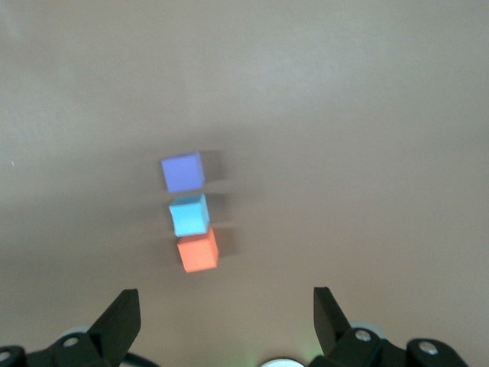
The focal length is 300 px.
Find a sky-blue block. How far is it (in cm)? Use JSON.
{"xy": [189, 210], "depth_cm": 55.2}
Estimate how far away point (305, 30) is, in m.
0.524
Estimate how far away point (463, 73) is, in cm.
54.3
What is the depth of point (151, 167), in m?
0.593
